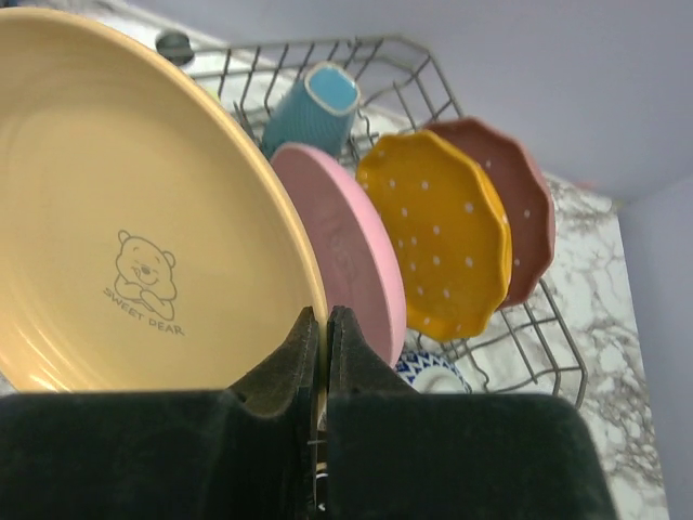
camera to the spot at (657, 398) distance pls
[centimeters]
I'd say 62.9 cm.
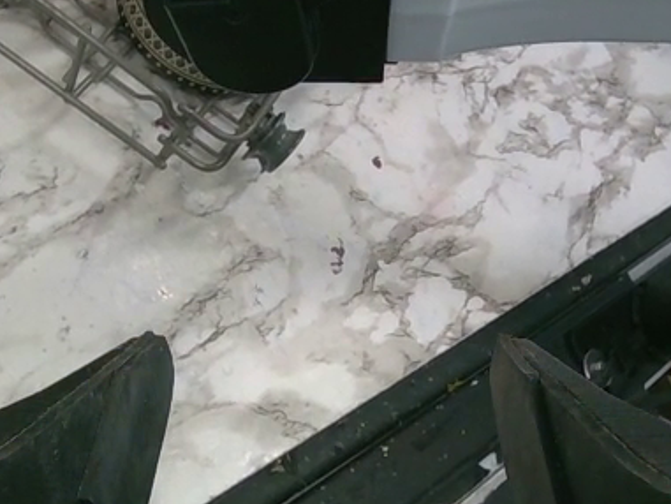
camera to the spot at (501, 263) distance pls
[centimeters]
I'd say 52.5 cm.
